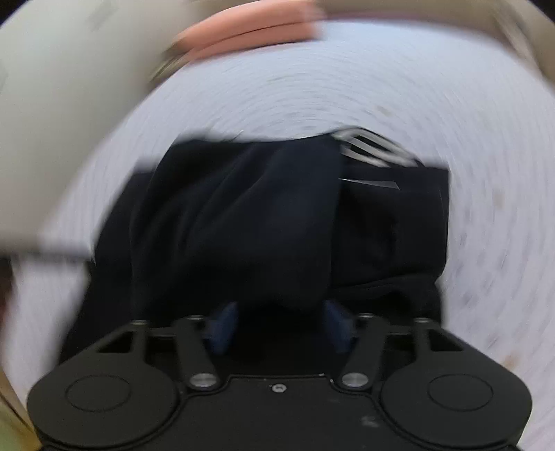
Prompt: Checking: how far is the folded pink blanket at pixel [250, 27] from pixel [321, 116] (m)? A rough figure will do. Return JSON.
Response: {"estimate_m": 0.77}

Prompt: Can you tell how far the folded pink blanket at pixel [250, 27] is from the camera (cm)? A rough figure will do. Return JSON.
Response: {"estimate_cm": 80}

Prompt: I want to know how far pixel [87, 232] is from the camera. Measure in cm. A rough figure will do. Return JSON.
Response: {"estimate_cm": 42}

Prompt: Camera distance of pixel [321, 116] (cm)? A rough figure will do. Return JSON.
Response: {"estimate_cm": 45}

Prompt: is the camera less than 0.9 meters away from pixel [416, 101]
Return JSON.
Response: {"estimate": true}

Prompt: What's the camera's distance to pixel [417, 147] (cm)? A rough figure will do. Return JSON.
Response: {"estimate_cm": 37}

